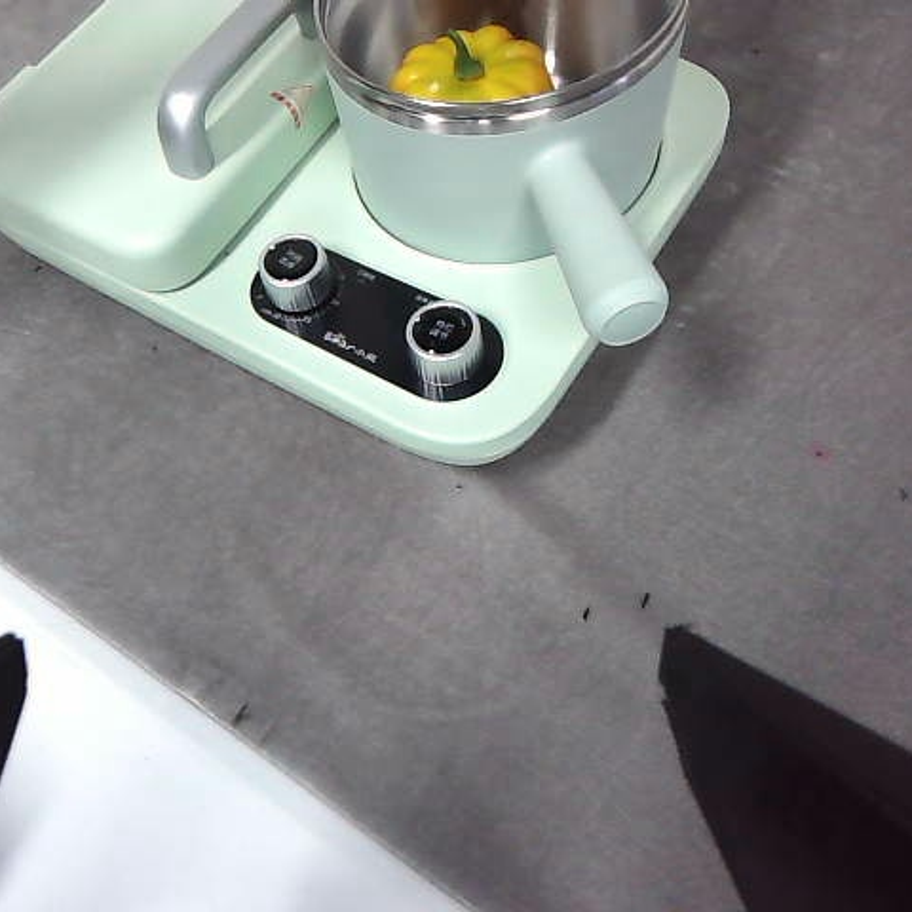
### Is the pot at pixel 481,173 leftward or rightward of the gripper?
right

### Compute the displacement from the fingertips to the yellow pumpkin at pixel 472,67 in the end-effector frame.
right: 59 millimeters; up: 94 millimeters; forward: 327 millimeters

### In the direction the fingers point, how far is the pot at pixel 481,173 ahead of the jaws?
about 270 millimeters

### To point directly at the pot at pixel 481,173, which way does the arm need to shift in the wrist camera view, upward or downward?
up

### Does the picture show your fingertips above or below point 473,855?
above

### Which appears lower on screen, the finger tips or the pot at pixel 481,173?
the finger tips

